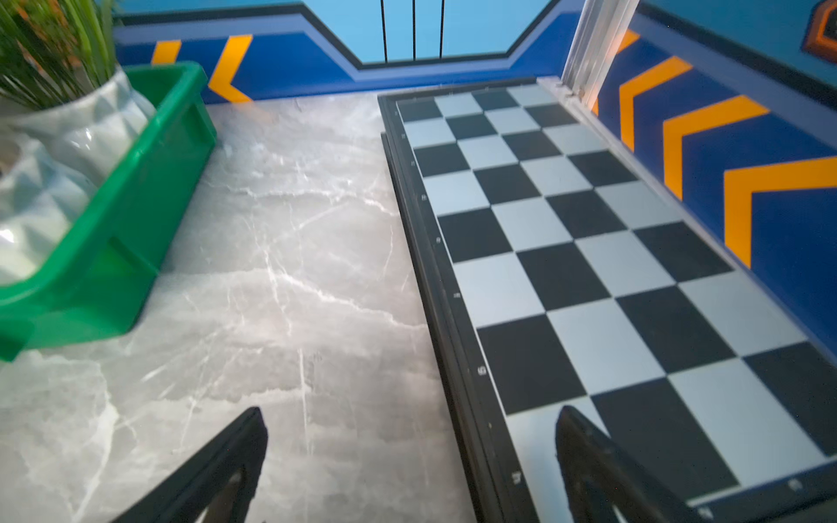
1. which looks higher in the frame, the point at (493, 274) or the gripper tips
The point at (493, 274) is higher in the frame.
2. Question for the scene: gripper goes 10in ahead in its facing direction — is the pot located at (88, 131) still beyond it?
No
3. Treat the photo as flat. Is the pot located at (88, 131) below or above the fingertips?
In the photo, the pot located at (88, 131) is above the fingertips.
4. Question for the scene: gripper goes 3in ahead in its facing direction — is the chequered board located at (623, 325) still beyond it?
No
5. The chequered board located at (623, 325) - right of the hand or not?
Yes
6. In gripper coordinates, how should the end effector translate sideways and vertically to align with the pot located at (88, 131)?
The sideways and vertical offset from the gripper's axis to the pot located at (88, 131) is 8in to the left and 3in up.
